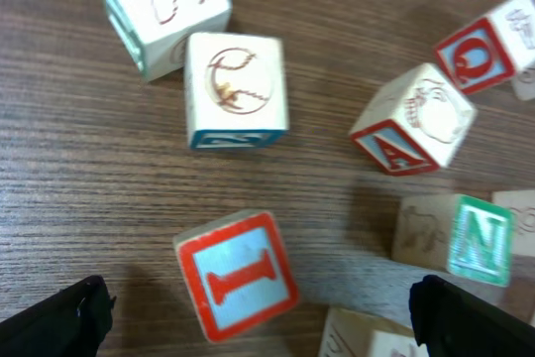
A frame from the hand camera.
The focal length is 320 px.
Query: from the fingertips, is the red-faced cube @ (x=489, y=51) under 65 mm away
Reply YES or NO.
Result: NO
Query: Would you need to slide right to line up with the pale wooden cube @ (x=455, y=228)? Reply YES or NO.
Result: YES
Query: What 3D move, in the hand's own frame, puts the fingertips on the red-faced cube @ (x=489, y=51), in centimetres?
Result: 10 cm to the right, then 6 cm up, then 8 cm forward.
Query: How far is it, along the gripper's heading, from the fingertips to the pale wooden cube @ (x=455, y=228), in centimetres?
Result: Roughly 3 cm.
